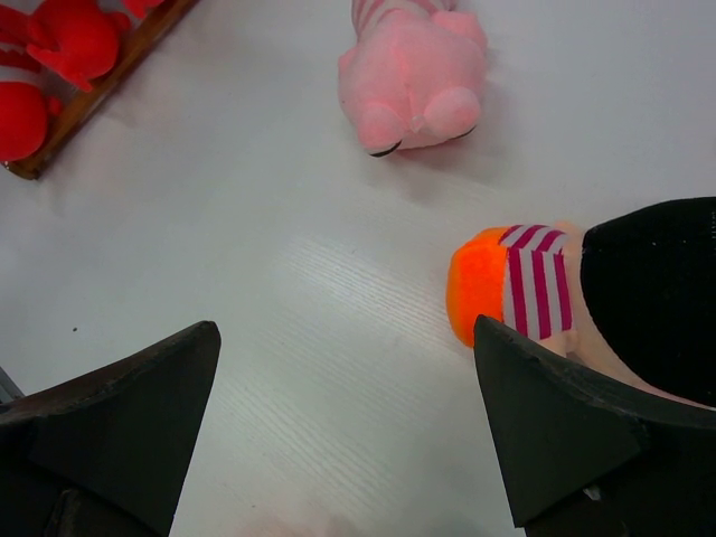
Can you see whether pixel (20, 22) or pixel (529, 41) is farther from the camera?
pixel (20, 22)

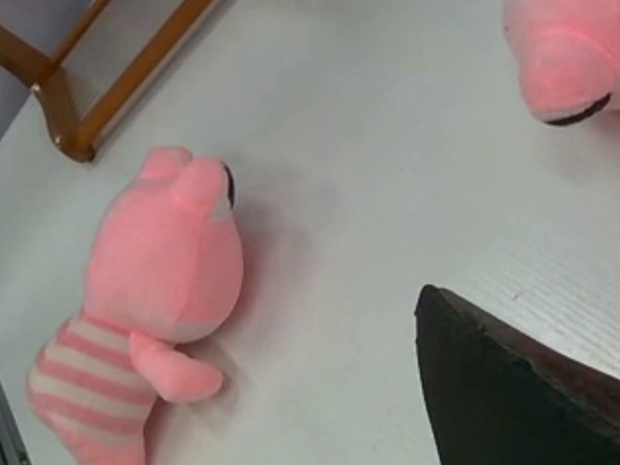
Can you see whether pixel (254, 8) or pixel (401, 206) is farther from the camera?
pixel (254, 8)

